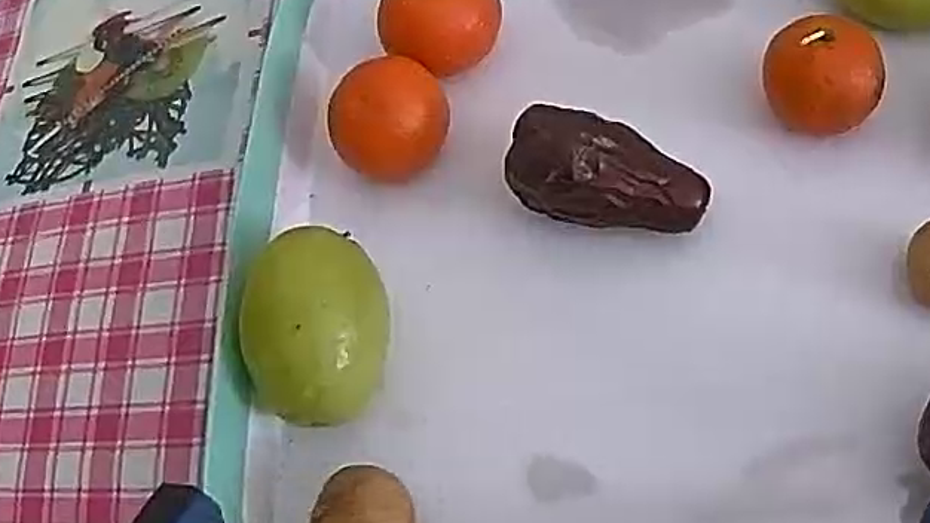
> If motion from the dark wrinkled date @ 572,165's position to the green fruit @ 317,299's position continued one more equal step, would it end up to the right or left of the green fruit @ 317,299? Return JSON.
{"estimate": "left"}
> Would it be wrong to deny that the dark wrinkled date is to the right of the green fruit @ 317,299, from the camera's perspective? Return JSON.
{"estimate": "yes"}
